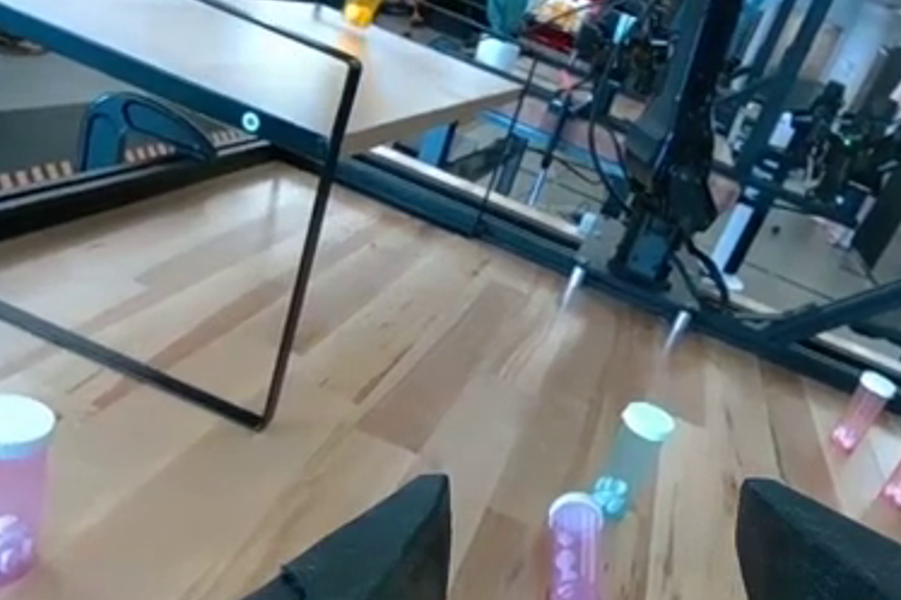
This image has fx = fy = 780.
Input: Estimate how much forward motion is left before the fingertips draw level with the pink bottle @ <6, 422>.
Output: 12.3 cm
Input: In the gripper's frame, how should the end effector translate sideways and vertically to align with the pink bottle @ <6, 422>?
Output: left by 17.4 cm; down by 3.8 cm
